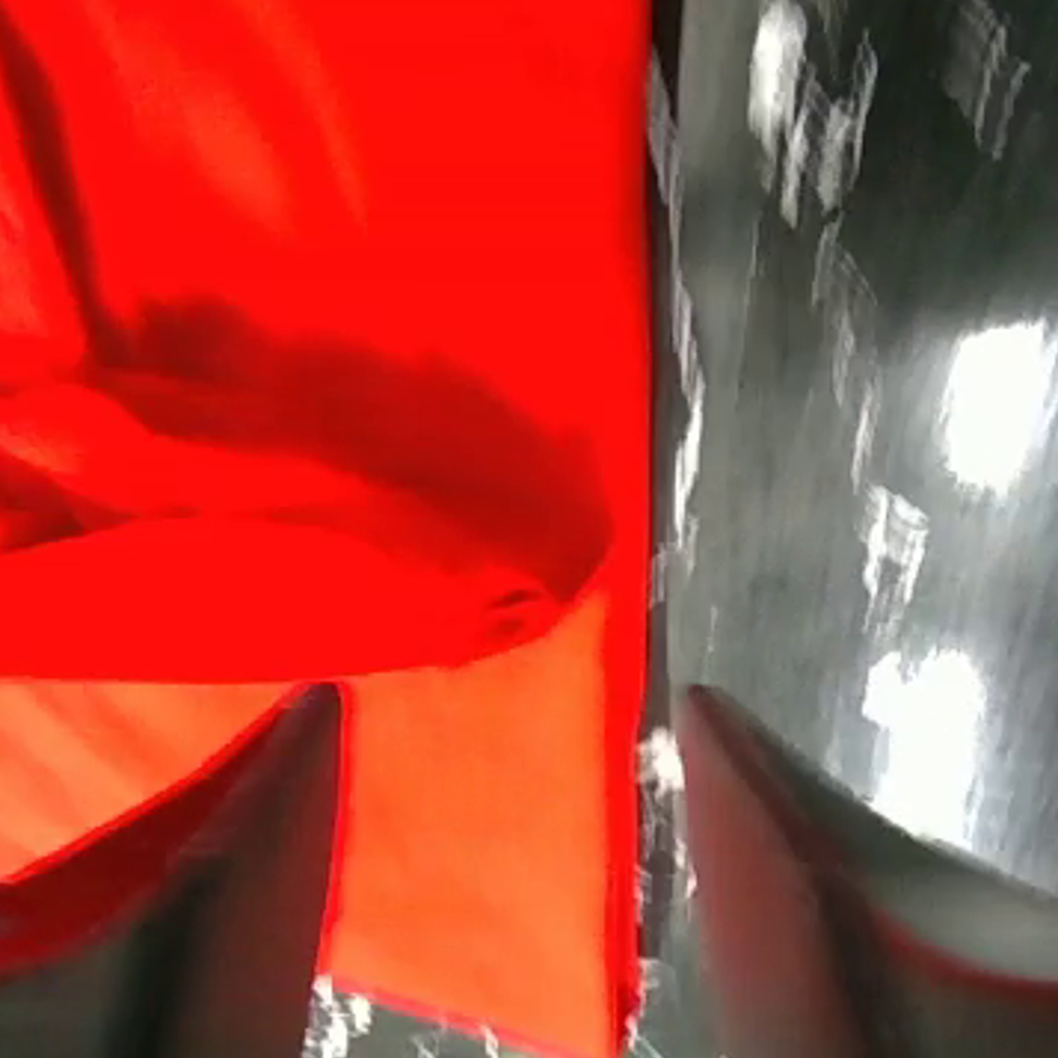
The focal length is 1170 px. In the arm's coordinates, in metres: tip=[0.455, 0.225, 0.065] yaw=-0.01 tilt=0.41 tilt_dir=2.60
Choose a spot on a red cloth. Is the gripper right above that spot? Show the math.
Red cloth: at (105, 303)
Going straight down, the gripper lands at: (604, 524)
Gap right in the picture ≈ -0.085 m
Gap up in the picture ≈ 0.023 m
Picture right, in the arm's axes = (cos(yaw), sin(yaw)) = (cos(-0.01), sin(-0.01)) = (1.000, -0.010)
Picture up, in the arm's axes = (-sin(yaw), cos(yaw)) = (0.010, 1.000)
Move = gap right · picture right + gap up · picture up = -0.085 · (1.000, -0.010) + 0.023 · (0.010, 1.000) = (-0.085, 0.024) m
Goal = tip + move = (0.455, 0.225) + (-0.085, 0.024) = (0.370, 0.249) m
Length of the move = √((-0.085)² + 0.024²) = 0.088 m
Lined up (within 0.02 m)? 0.088 ≥ 0.02, so no
